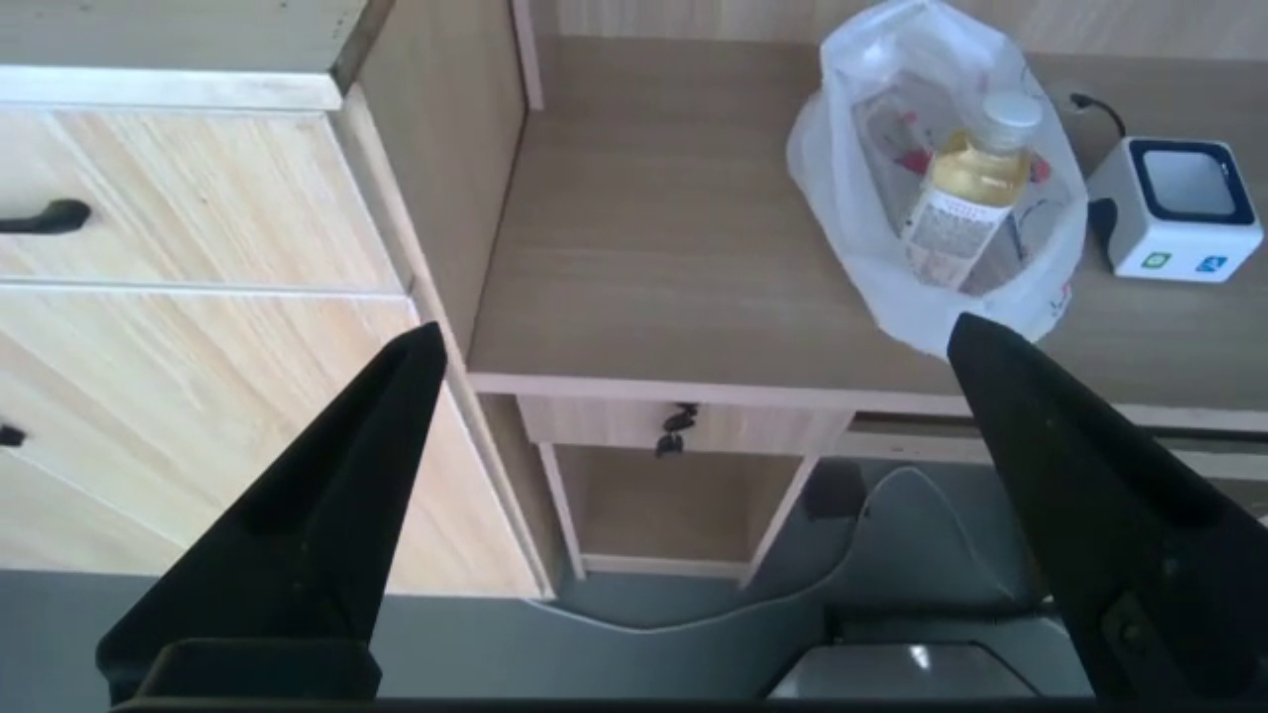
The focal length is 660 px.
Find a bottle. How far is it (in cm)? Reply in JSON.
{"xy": [979, 169], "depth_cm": 42.6}
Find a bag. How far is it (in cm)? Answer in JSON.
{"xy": [914, 58], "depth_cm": 60.2}
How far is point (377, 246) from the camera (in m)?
0.372
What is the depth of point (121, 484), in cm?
70.2
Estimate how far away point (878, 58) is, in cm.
61.4
